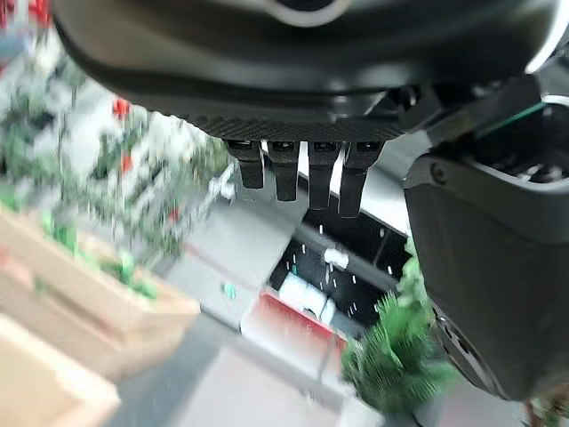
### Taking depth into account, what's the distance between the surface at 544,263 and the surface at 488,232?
around 1.1 centimetres

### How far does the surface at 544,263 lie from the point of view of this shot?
around 5.1 centimetres

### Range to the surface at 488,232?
around 5.4 centimetres

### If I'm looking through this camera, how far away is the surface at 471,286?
around 6.6 centimetres

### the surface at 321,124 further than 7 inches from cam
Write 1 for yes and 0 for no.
0

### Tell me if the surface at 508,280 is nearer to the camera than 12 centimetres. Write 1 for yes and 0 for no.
1

